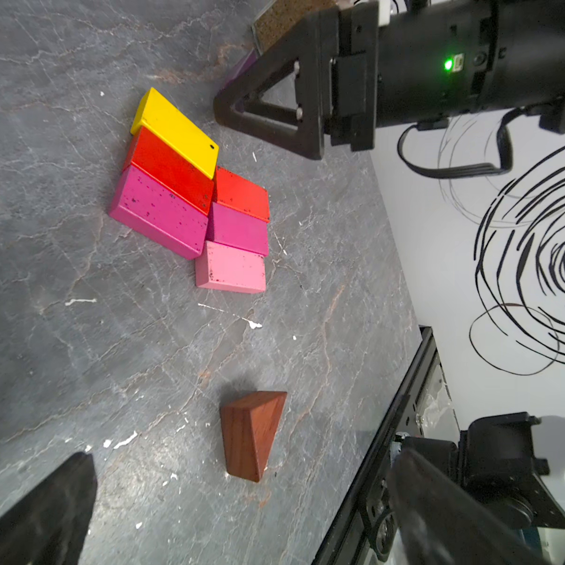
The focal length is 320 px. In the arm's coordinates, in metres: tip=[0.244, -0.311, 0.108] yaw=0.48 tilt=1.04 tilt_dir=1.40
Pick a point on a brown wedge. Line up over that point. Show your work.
Brown wedge: pixel (251, 433)
Going straight down, the gripper lands at: (99, 432)
Offset right in the picture ≈ 0.084 m
Offset up in the picture ≈ -0.005 m
Picture right, in the arm's axes = (cos(yaw), sin(yaw)) = (cos(0.48), sin(0.48)) = (0.887, 0.462)
Picture up, in the arm's axes = (-sin(yaw), cos(yaw)) = (-0.462, 0.887)
Move = offset right × picture right + offset up × picture up = 0.084 × (0.887, 0.462) + (-0.005) × (-0.462, 0.887) = (0.077, 0.034) m
Target = tip + move = (0.244, -0.311) + (0.077, 0.034) = (0.321, -0.277) m
Length of the move = √(0.077² + 0.034²) = 0.084 m
Lined up to begin with (within 0.02 m)? 0.084 ≥ 0.02, so no
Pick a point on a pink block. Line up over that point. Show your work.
Pink block: pixel (230, 268)
Going straight down, the gripper lands at: (99, 432)
Offset right in the picture ≈ 0.076 m
Offset up in the picture ≈ 0.098 m
Picture right, in the arm's axes = (cos(yaw), sin(yaw)) = (cos(0.48), sin(0.48)) = (0.887, 0.462)
Picture up, in the arm's axes = (-sin(yaw), cos(yaw)) = (-0.462, 0.887)
Move = offset right × picture right + offset up × picture up = 0.076 × (0.887, 0.462) + 0.098 × (-0.462, 0.887) = (0.022, 0.122) m
Target = tip + move = (0.244, -0.311) + (0.022, 0.122) = (0.266, -0.189) m
Length of the move = √(0.022² + 0.122²) = 0.124 m
Lined up to begin with (within 0.02 m)? 0.124 ≥ 0.02, so no
